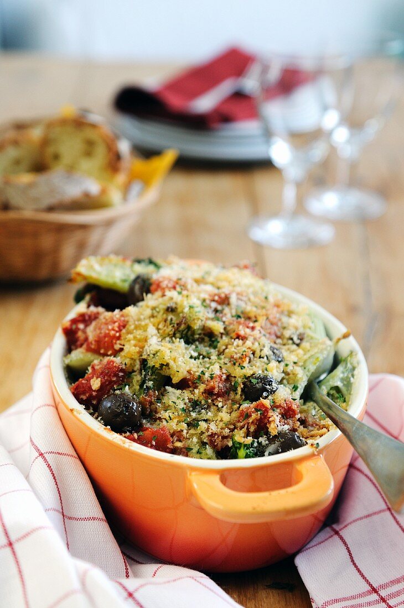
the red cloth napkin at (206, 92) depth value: 101.3 cm
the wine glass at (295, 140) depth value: 81.4 cm
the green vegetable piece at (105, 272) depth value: 56.9 cm
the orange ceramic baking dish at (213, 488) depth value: 47.1 cm
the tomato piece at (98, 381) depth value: 51.1 cm
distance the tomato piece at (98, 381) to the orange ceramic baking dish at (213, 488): 8.5 cm
